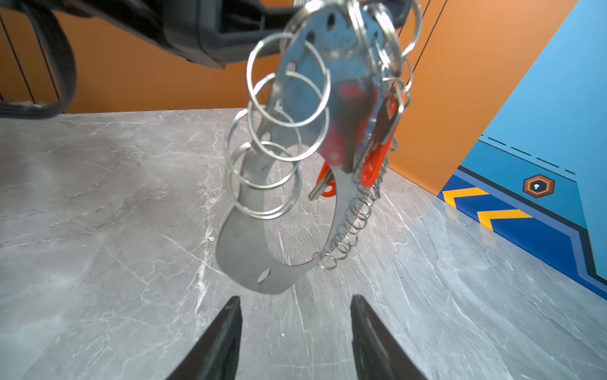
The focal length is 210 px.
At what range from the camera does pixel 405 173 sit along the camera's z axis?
61.6cm

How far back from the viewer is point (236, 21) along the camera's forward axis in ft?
0.21

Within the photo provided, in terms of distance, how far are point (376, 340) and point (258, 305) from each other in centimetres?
18.6

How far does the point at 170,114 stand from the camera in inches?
20.38

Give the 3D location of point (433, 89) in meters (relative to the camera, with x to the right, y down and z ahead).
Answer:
(0.340, -0.215, 0.526)

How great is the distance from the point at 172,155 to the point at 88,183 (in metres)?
0.12

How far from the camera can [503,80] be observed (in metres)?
0.44

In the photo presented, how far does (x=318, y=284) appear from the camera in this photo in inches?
10.31

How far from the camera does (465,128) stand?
50.0 cm

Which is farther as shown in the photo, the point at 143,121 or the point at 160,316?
the point at 143,121

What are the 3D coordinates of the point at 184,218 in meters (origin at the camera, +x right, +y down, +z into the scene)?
(-0.151, 0.045, 0.288)

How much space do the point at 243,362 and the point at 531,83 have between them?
2.120ft

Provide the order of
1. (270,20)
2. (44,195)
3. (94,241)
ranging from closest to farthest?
(270,20)
(94,241)
(44,195)

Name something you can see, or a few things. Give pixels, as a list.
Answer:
- orange tag [328,190]
- keyring [250,260]

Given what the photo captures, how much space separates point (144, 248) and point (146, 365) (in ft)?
0.37

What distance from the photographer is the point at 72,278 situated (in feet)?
0.66

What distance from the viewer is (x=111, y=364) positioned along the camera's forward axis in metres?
0.16

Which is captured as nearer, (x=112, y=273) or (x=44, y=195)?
(x=112, y=273)
